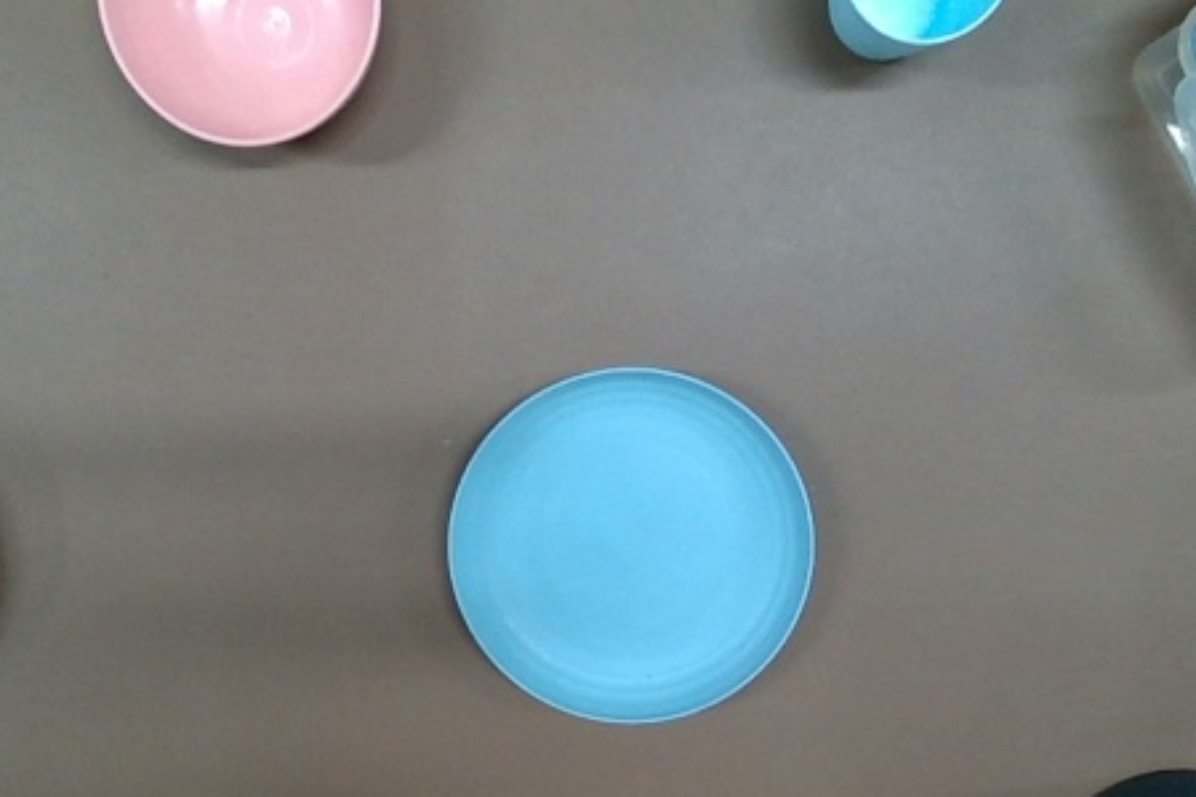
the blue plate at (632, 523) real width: 20.1 centimetres
